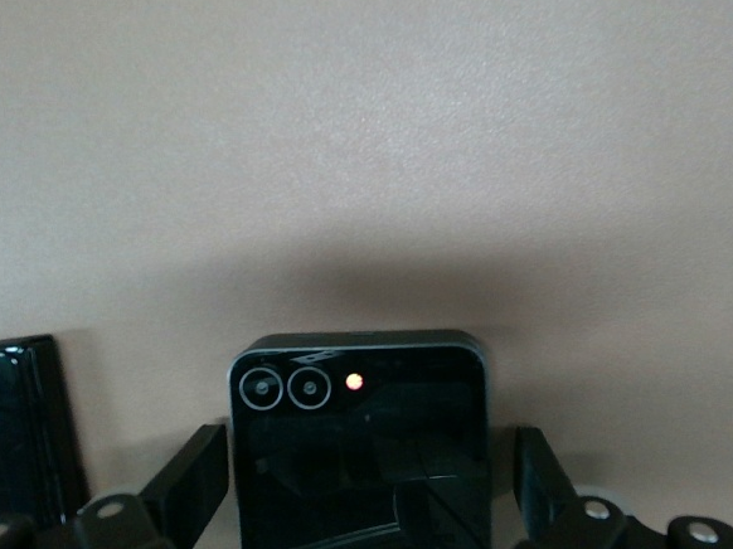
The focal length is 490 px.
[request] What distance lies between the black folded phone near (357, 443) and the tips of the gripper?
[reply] Approx. 3.4cm.
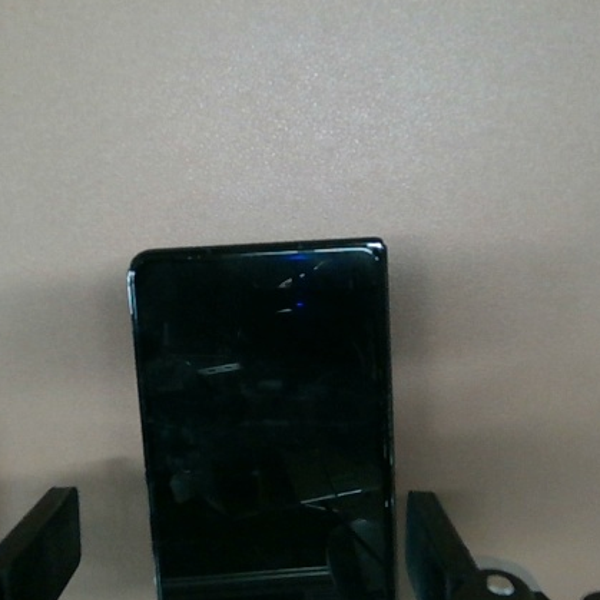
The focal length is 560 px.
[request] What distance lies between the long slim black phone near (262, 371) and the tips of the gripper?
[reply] Approx. 4.3cm.
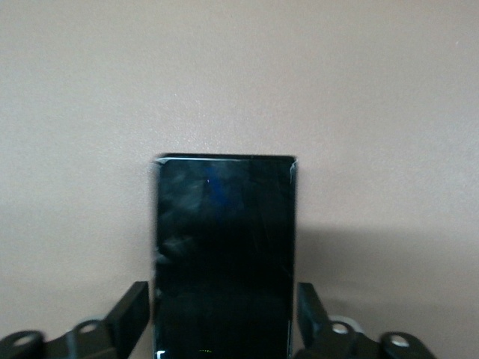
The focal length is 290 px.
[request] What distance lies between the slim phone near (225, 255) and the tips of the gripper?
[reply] Approx. 3.4cm.
